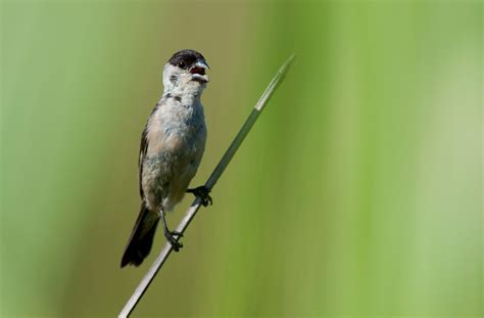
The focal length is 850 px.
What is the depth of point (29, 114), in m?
0.261
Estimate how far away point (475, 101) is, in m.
0.202
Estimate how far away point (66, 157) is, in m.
0.257
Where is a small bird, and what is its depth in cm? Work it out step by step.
Location: (170, 152)
Opposite edges: (137, 265), (194, 50)
Span in pixels = sqrt((194 - 137)^2 + (265 - 50)^2) = 222 px
Real span: about 10.8 cm
Distance from the camera = focal length * real span / span in pixels = 850 * 10.8 / 222 = 41.4 cm
